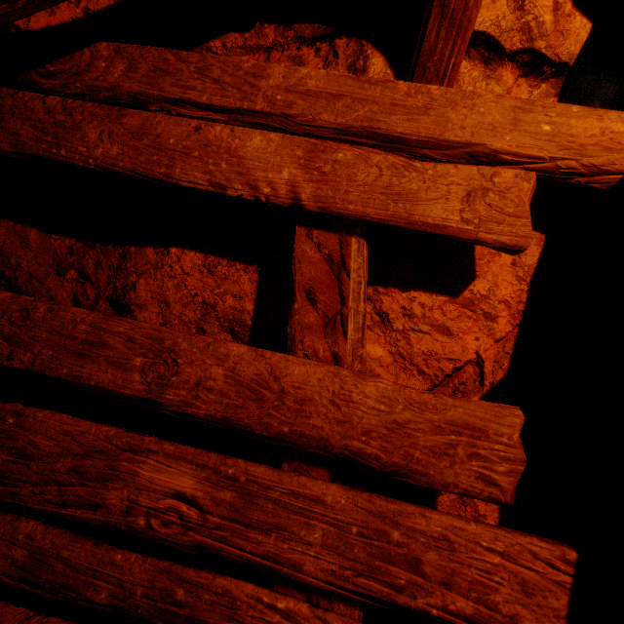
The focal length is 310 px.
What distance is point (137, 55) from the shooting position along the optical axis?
1115 millimetres

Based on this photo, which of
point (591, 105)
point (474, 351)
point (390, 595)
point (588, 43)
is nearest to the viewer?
point (390, 595)

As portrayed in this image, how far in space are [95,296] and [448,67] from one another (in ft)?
5.54

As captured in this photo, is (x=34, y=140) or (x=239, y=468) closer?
(x=239, y=468)

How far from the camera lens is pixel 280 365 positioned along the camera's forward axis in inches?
34.7

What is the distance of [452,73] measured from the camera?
3.64 ft

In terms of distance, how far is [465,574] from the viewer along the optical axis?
2.54 feet

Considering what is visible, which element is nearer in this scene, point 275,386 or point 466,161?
point 275,386

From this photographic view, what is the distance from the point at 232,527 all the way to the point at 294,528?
164 mm

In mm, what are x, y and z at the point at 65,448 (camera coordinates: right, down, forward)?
(-690, 384, 875)

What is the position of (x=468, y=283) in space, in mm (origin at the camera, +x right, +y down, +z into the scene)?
(580, -107, 1157)

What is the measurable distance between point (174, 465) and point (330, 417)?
45cm

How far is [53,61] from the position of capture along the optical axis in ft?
3.70

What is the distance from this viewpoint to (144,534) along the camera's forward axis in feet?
2.73

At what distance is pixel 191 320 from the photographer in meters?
1.27

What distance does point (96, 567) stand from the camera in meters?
0.82

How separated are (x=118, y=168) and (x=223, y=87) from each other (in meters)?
0.45

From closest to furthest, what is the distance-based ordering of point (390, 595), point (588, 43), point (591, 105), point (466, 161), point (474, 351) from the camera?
point (390, 595), point (466, 161), point (474, 351), point (588, 43), point (591, 105)

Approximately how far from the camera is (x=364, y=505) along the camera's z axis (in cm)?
81

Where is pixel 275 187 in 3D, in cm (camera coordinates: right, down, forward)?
(-12, -39, 99)

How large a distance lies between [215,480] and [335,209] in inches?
33.7

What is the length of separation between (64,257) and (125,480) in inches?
42.9

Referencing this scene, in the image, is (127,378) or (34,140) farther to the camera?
(34,140)
